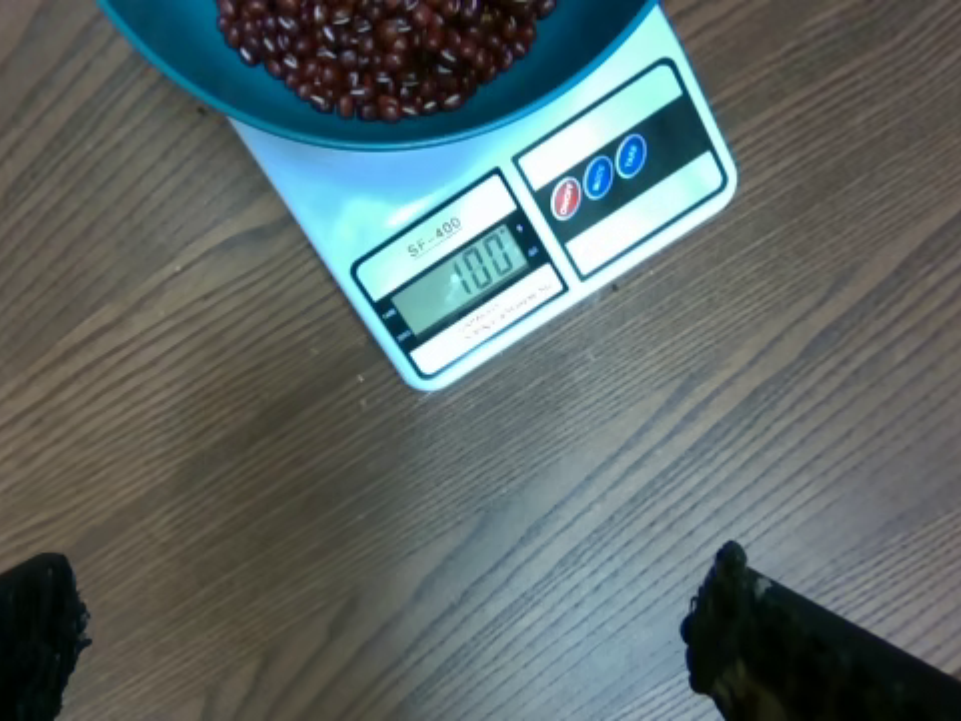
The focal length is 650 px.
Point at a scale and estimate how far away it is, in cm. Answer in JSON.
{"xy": [473, 231], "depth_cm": 24.8}
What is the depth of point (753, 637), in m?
0.084
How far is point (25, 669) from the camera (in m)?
0.083
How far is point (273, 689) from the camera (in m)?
0.302
